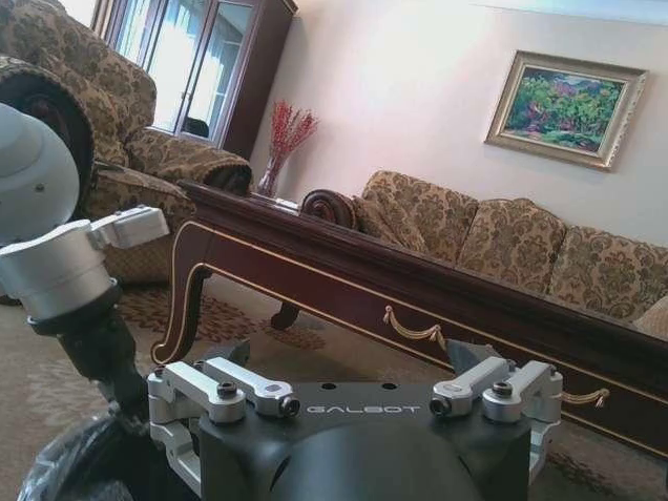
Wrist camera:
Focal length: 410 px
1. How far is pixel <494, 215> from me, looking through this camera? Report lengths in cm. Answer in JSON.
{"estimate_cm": 261}
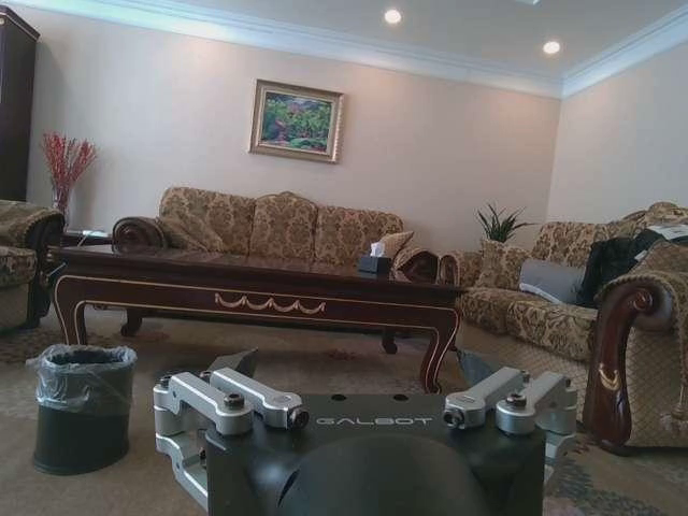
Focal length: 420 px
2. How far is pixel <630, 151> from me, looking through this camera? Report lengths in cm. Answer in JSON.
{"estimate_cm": 333}
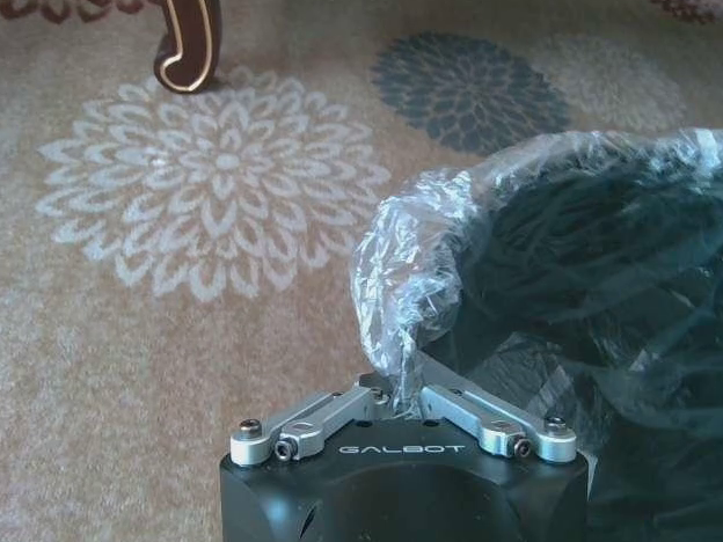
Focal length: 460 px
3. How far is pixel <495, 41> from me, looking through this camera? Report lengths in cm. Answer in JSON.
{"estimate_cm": 96}
